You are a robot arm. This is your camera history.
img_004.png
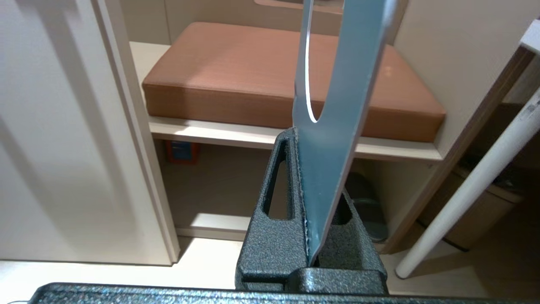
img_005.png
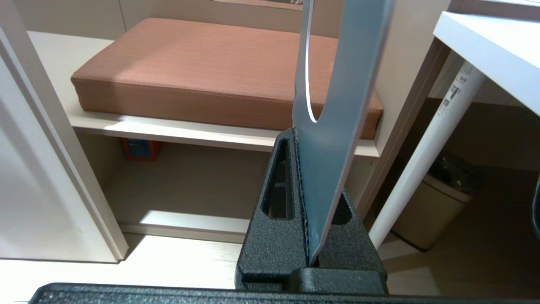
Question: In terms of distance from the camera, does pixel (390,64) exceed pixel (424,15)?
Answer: Yep.

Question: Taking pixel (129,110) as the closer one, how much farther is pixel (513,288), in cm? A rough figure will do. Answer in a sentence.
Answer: Pixel (513,288) is more remote from the camera than pixel (129,110) by 21 cm.

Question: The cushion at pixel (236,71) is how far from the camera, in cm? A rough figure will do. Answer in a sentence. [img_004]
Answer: The camera is separated from the cushion at pixel (236,71) by 63 cm.

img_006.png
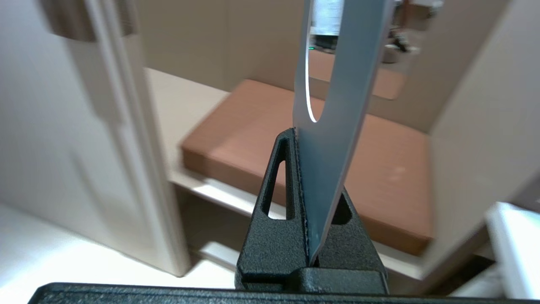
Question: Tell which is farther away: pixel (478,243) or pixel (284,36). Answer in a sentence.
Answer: In this photo, of pixel (478,243) and pixel (284,36), the more distant one is pixel (284,36).

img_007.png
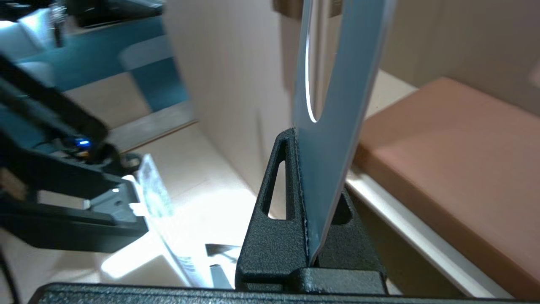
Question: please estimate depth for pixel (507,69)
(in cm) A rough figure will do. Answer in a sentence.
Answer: Relative to the camera, pixel (507,69) sits at a depth of 71 cm.

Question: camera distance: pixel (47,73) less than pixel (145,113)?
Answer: Nope.

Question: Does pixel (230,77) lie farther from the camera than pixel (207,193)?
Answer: Nope.

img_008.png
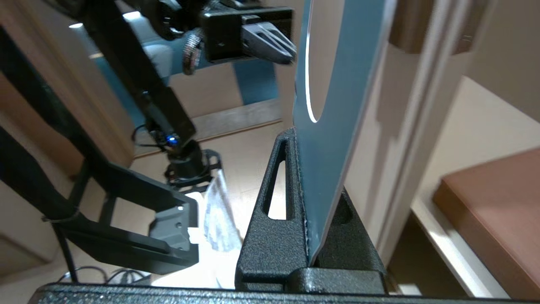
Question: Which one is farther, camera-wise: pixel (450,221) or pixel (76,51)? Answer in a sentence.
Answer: Between pixel (450,221) and pixel (76,51), the object deeper in the scene is pixel (76,51).

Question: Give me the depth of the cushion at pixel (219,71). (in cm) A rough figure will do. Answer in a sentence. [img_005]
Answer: The cushion at pixel (219,71) sits 62 cm from the camera.

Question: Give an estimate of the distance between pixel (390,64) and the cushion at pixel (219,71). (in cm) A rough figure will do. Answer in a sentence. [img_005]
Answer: The actual distance between pixel (390,64) and the cushion at pixel (219,71) is close to 37 cm.

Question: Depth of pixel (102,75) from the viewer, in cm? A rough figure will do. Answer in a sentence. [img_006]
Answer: The range from the camera to pixel (102,75) is 44 cm.

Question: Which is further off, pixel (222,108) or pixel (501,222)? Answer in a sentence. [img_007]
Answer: Of pixel (222,108) and pixel (501,222), the one farther from the camera is pixel (222,108).

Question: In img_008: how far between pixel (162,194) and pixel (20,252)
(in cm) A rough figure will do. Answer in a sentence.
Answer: The vector from pixel (162,194) to pixel (20,252) has a length of 103 cm.

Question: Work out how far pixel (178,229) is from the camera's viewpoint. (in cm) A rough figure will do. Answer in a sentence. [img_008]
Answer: The distance between the camera and pixel (178,229) comes out to 32 cm.

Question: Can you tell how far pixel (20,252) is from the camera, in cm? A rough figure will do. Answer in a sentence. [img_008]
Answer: The distance from the camera to pixel (20,252) is 96 cm.

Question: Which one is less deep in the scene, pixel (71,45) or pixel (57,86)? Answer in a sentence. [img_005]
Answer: Between pixel (71,45) and pixel (57,86), the lens is nearest to pixel (57,86).

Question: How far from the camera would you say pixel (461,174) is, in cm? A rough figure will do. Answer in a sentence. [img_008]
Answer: Looking through the camera, pixel (461,174) is about 58 cm away.

